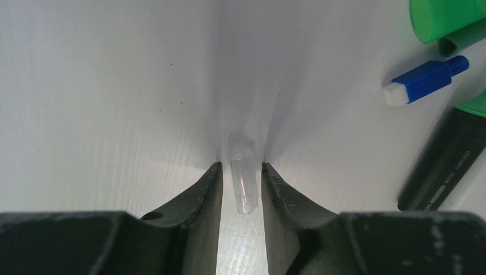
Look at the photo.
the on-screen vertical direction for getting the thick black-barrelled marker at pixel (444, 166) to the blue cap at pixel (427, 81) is up
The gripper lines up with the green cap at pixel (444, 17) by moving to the right.
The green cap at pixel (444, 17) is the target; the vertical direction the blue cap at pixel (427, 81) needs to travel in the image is up.
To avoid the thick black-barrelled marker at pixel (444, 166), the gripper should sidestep left.
